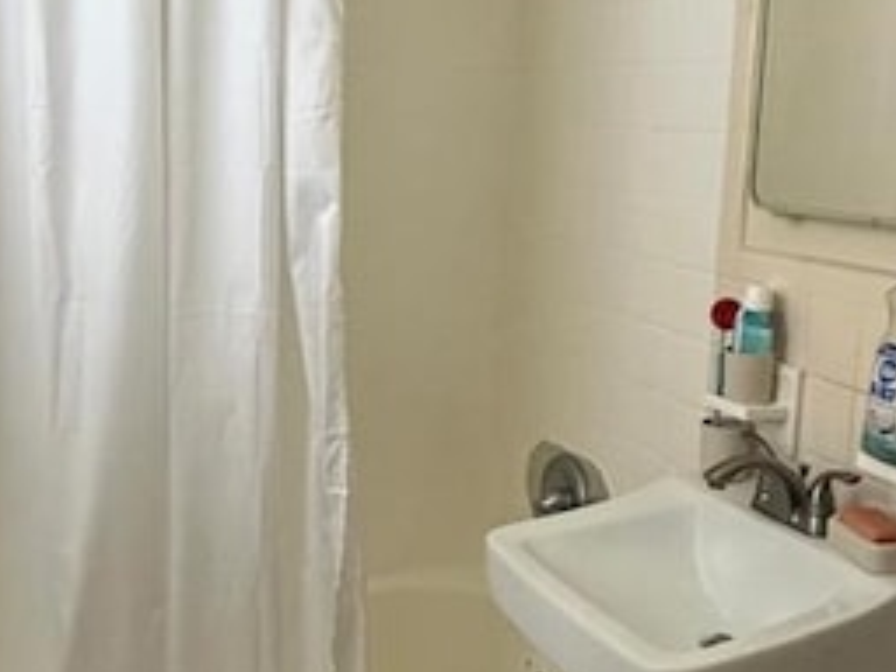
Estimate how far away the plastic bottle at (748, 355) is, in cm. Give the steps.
Endpoints: (757, 286), (748, 410)
Physical size ≈ 17.7 cm
Size in the image = √((757 - 748)² + (410 - 286)²) = 124 px
Focal length ≈ 1200 px
Distance = focal length × physical size / size in the image = 1200 × 17.7 / 124 = 171.3 cm
